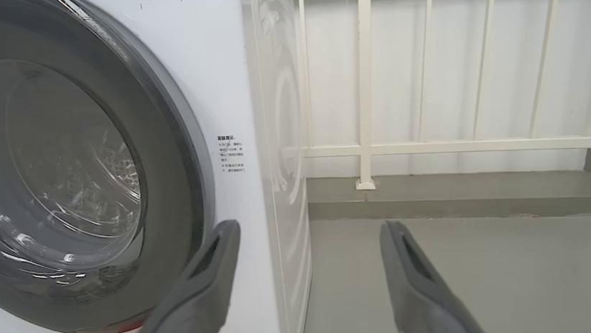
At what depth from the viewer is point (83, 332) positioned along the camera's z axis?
0.526 m

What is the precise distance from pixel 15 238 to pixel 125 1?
1.363 ft

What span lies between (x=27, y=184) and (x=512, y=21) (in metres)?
1.459

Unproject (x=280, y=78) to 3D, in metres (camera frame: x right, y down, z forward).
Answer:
(-0.024, -0.138, 0.584)

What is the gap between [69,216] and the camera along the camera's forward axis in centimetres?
56.1

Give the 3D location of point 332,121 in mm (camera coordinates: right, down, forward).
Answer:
(142, -172, 1413)

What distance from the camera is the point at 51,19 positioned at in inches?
15.42

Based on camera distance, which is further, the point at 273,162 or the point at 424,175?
the point at 424,175

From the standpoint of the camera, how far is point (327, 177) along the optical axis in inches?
60.11

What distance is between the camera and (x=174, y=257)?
46.7 cm

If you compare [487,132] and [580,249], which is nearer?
[580,249]

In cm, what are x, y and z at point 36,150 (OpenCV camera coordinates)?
(-39.0, -2.4, 53.5)

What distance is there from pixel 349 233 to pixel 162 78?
94.2 centimetres

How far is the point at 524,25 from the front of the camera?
124.9cm

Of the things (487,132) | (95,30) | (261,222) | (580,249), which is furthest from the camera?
(487,132)

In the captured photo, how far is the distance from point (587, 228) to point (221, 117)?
1.269 m

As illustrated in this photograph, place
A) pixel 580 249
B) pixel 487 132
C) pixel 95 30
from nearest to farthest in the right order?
1. pixel 95 30
2. pixel 580 249
3. pixel 487 132

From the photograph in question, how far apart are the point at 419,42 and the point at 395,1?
164 mm

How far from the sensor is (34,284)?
1.735 feet

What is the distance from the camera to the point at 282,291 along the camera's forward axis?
532 millimetres

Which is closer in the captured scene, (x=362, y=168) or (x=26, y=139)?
(x=26, y=139)

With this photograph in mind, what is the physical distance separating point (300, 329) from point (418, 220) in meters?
0.722

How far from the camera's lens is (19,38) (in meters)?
0.418
